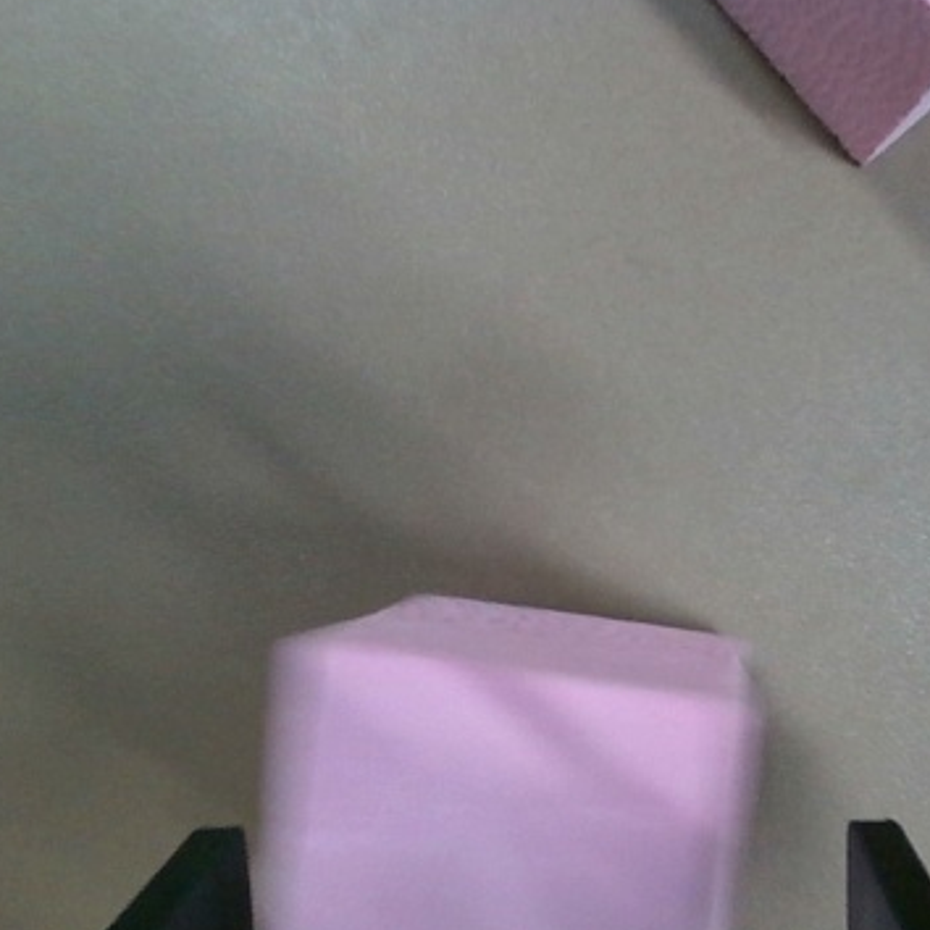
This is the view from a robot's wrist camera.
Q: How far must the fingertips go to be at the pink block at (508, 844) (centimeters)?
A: Straight-line range from the fingertips to the pink block at (508, 844): 3.6 centimeters.
